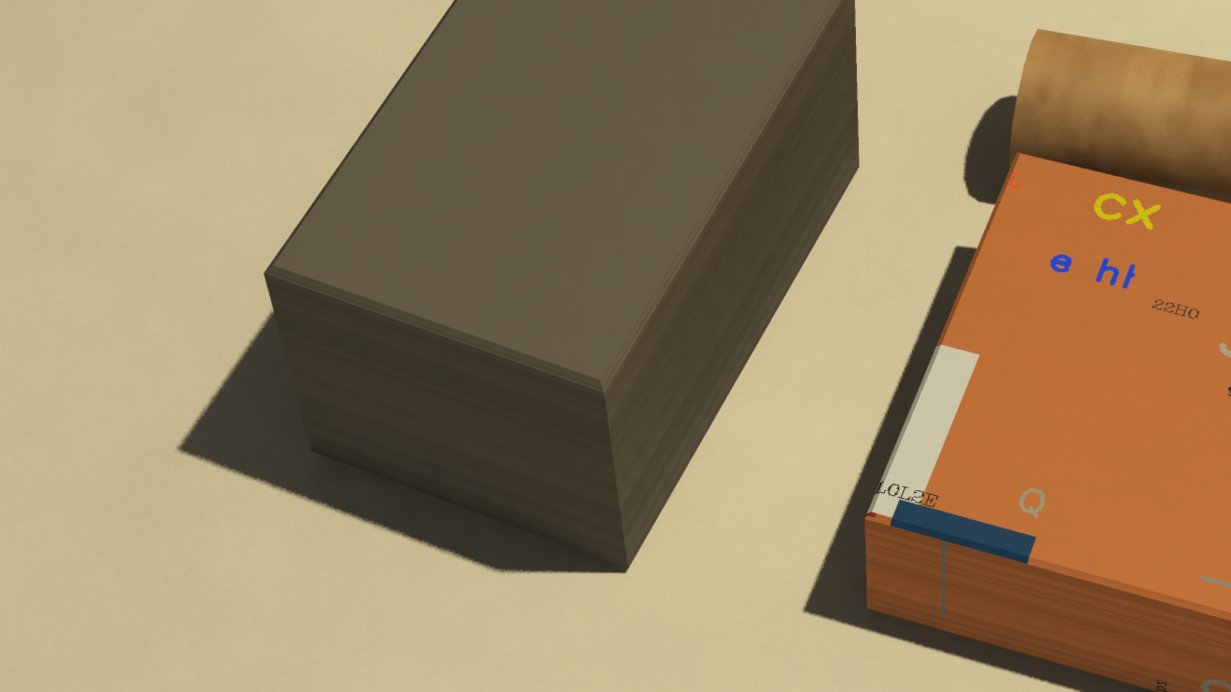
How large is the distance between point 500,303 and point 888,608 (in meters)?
0.078

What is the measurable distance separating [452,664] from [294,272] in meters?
0.067

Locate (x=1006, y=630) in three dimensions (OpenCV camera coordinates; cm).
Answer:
(6.0, 4.3, 47.6)

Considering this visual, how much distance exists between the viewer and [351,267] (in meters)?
0.474

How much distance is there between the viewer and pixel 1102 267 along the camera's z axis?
49.1cm

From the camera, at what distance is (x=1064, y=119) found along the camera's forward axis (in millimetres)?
518

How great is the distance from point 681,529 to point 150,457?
0.090m

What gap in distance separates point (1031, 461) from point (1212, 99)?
3.16 inches

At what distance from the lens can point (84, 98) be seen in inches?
22.32

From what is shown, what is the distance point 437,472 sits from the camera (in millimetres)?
499

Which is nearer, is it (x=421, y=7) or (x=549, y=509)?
(x=549, y=509)

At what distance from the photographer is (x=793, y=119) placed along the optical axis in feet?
1.635

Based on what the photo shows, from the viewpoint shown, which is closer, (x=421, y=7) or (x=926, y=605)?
(x=926, y=605)

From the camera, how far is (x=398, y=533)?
50.3cm

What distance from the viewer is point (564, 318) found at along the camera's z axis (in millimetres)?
464

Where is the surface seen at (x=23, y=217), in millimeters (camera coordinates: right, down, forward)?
(-104, -23, 551)

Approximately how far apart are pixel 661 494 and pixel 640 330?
43 mm

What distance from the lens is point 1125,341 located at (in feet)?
1.581

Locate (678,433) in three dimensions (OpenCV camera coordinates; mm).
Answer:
(10, 14, 495)

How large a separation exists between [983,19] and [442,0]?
99mm
